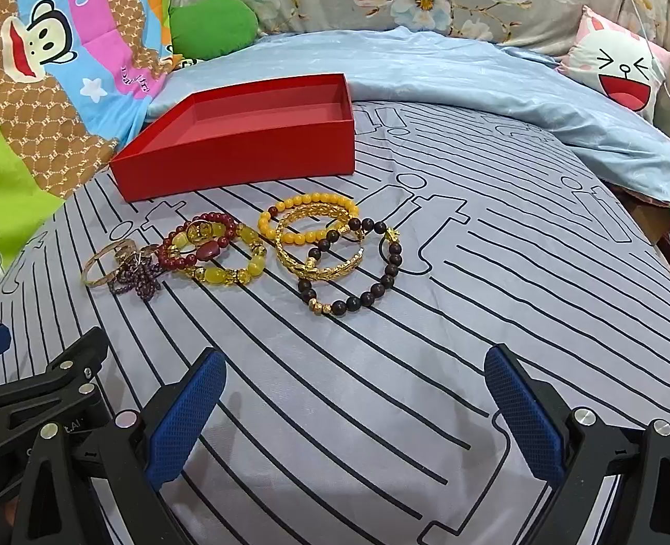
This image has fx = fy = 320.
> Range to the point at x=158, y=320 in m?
0.175m
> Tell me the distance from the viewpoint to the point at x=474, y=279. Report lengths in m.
0.181m
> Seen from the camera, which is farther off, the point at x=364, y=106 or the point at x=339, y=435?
the point at x=364, y=106
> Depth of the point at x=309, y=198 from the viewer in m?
0.244m
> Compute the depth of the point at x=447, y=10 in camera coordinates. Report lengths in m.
0.821m
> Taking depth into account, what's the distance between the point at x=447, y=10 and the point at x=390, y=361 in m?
1.250m
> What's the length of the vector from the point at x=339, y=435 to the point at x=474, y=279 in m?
0.119m
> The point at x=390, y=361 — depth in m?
0.151m
